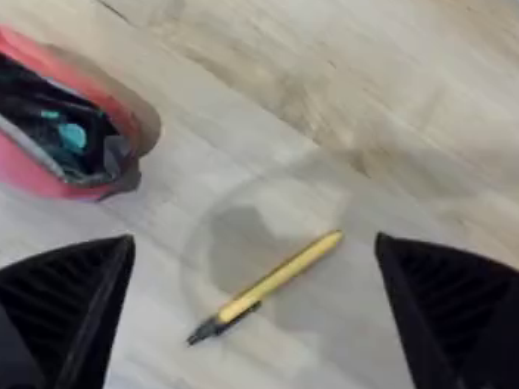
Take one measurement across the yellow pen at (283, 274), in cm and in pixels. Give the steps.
True size ~ 15.0 cm
Endpoints: (189, 344), (341, 232)
Size in pixels = sqrt((341 - 189)**2 + (344 - 232)**2) = 189 px
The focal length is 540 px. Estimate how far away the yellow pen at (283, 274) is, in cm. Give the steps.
Distance = focal length * true size / size in pixels = 540 * 15.0 / 189 = 42.9 cm
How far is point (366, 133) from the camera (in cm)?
41.5
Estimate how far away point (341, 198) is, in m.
0.420
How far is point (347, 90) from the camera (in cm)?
41.3
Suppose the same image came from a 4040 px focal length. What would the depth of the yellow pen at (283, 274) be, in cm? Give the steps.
Distance = focal length * true size / size in pixels = 4040 * 15.0 / 189 = 320.6 cm
